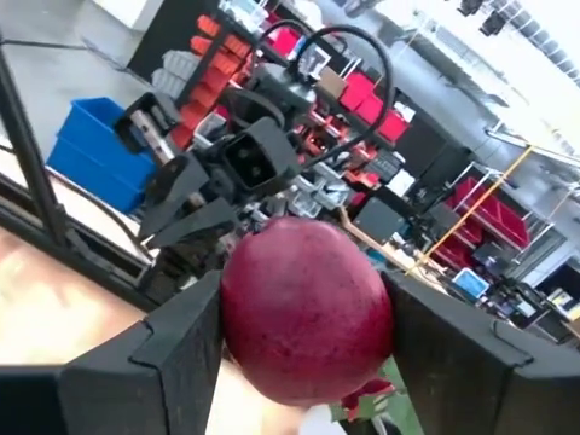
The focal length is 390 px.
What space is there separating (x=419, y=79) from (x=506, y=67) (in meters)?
0.910

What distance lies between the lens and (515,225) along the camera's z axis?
188.21 inches

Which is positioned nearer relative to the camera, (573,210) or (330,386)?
(330,386)

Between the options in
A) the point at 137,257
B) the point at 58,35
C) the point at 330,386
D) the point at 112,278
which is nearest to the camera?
the point at 330,386

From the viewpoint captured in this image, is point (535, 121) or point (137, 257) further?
point (535, 121)

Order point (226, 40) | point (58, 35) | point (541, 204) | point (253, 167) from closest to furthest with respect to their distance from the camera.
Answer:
point (253, 167), point (226, 40), point (58, 35), point (541, 204)

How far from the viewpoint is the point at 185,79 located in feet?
7.768

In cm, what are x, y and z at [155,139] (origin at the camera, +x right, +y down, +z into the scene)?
(-11.6, -6.7, 32.6)

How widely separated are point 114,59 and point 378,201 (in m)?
3.457

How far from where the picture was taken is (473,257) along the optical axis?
490.8 cm

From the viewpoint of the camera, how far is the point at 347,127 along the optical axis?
210.7cm

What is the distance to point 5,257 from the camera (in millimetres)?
430

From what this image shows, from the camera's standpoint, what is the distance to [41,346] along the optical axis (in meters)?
0.379

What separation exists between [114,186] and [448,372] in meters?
2.249

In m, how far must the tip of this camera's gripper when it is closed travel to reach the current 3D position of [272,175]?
0.219

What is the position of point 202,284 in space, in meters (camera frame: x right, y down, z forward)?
(-0.021, 0.016, 0.092)

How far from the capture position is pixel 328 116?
2.075 meters

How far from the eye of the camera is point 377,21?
468.0 centimetres

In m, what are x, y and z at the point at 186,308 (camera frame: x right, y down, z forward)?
(-0.021, 0.019, 0.078)

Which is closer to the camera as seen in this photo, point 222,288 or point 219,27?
point 222,288

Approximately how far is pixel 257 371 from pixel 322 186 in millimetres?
2070

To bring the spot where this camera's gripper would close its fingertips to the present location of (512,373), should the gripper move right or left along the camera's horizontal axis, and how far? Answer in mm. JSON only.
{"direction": "right", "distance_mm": 30}

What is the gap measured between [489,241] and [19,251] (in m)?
5.285

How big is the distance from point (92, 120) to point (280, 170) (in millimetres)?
2023

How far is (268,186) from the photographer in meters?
0.329

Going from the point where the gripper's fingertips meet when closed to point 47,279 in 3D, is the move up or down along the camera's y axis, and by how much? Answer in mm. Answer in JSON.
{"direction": "down", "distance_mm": 56}

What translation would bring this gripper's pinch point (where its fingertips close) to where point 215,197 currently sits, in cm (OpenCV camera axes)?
(-6.7, -3.6, 21.9)
